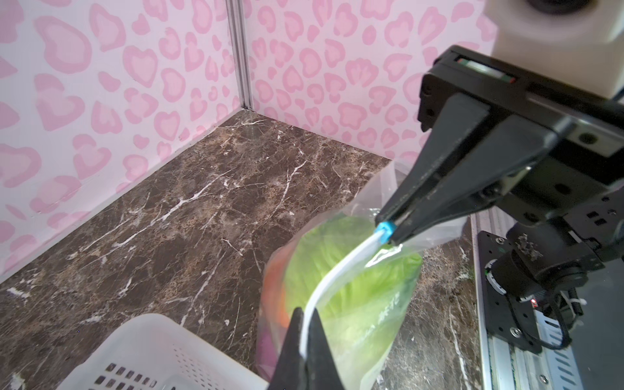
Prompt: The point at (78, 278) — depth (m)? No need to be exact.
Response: 0.36

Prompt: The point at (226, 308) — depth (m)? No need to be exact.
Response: 0.34

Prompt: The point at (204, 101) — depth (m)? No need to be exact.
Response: 0.64

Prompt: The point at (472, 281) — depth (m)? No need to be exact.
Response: 0.39

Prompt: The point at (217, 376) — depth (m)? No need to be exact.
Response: 0.22

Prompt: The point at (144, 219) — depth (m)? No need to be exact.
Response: 0.44

